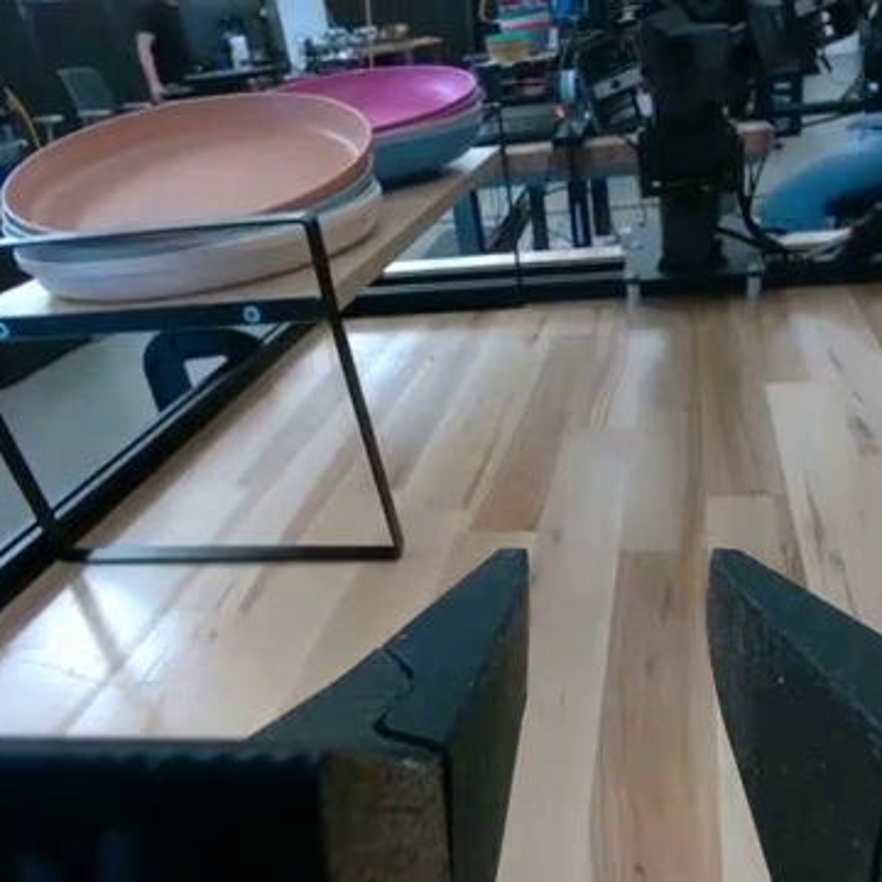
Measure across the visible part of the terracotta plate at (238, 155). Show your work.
Real size ≈ 18.4 cm
Edge pixels: (5, 185), (370, 139)
Apparent size = √((370 − 5)² + (185 − 139)²) = 368 px
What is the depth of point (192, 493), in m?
0.507
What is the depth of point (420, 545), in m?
0.427
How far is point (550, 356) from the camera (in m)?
0.648
